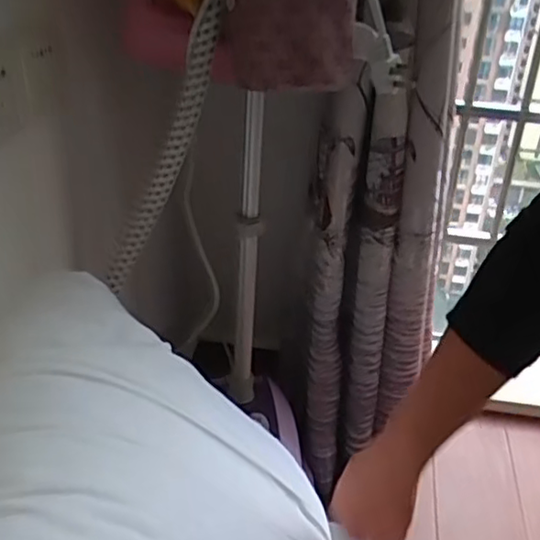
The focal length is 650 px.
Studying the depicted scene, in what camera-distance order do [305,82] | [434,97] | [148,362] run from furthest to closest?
[434,97] > [305,82] > [148,362]

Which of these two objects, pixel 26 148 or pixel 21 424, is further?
pixel 26 148

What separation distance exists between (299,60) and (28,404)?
1.224ft

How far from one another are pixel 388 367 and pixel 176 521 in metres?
0.658

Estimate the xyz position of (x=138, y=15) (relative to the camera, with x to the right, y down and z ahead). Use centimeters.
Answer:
(-12.7, -24.8, 62.5)

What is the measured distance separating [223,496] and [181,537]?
0.210 feet

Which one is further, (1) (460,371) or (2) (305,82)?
(2) (305,82)

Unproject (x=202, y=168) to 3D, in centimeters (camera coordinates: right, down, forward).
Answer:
(-8.1, -12.1, 76.9)

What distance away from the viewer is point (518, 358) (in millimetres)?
466

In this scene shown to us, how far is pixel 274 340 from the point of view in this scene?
130.2cm

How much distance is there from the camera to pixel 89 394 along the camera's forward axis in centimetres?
43.7

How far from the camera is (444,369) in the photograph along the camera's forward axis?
1.563ft

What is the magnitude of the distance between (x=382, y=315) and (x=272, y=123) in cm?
33.8

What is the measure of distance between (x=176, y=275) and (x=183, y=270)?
14mm

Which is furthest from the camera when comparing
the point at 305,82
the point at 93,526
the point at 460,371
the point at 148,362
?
the point at 305,82

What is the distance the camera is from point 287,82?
1.932ft

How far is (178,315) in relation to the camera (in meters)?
0.888

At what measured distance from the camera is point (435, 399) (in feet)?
1.574

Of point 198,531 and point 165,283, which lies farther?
point 165,283

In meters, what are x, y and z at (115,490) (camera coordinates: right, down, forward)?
(-0.089, 0.127, 0.381)

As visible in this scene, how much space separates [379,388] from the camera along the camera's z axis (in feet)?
3.342

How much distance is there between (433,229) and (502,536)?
20.61 inches

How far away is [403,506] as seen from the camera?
49.9 centimetres
